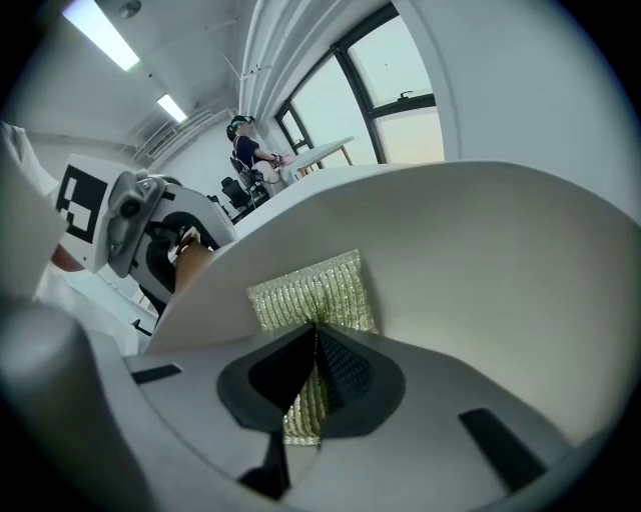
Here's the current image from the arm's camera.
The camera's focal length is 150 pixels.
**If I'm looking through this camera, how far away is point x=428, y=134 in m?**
0.958

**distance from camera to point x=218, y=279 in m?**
0.113

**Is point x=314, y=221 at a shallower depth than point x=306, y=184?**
yes

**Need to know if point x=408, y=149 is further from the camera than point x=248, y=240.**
yes

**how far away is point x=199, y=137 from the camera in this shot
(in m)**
2.655

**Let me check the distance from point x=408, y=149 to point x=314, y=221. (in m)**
1.782

